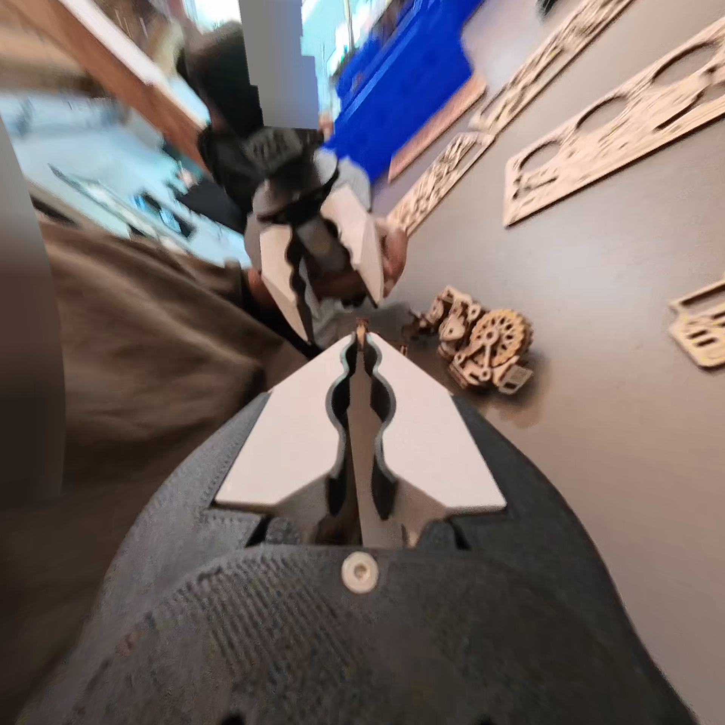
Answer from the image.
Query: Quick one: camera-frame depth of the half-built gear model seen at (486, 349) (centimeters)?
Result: 16.9
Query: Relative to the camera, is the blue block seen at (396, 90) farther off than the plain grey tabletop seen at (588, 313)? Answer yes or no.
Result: Yes.
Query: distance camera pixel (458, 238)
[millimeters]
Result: 282
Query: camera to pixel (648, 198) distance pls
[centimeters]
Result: 16.8
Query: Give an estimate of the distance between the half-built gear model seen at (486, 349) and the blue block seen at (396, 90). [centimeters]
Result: 50.4
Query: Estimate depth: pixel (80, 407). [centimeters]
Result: 19.9
